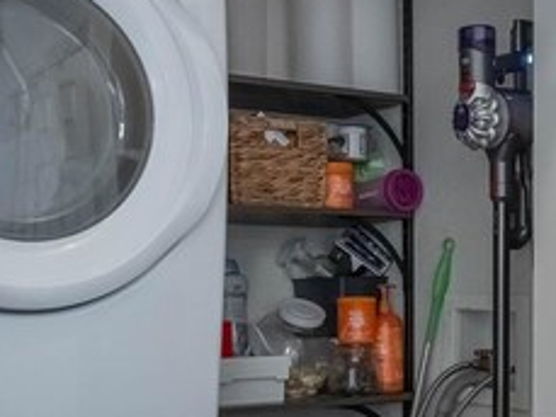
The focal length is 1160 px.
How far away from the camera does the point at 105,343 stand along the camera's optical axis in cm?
194

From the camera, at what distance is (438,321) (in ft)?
10.2

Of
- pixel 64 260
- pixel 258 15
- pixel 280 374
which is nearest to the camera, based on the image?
pixel 64 260

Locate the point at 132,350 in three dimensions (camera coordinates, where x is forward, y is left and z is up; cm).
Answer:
(196, 24, -24)

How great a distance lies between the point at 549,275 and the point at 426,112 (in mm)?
1022

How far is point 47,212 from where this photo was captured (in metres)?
1.95

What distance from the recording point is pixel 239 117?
2.85m

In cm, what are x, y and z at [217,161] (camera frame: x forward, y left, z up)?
(202, 10, 8)

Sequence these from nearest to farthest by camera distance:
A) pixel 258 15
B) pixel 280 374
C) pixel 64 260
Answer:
1. pixel 64 260
2. pixel 280 374
3. pixel 258 15

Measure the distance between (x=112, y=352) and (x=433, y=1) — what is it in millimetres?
1674

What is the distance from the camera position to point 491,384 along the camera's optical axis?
285 cm

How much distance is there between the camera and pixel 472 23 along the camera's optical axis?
10.1 ft

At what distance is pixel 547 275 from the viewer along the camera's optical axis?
2.31 m

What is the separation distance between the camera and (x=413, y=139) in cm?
328

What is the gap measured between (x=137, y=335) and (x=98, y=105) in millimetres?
390

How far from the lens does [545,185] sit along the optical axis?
233 cm

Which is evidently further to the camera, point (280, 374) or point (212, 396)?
point (280, 374)

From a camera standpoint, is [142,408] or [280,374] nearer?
[142,408]

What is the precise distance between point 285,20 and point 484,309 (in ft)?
3.18

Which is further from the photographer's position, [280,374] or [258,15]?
[258,15]

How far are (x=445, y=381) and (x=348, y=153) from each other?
0.66 m

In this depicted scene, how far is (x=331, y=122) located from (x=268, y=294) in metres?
0.52

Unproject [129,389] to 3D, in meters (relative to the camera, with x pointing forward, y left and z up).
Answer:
(1.96, 0.24, -0.30)
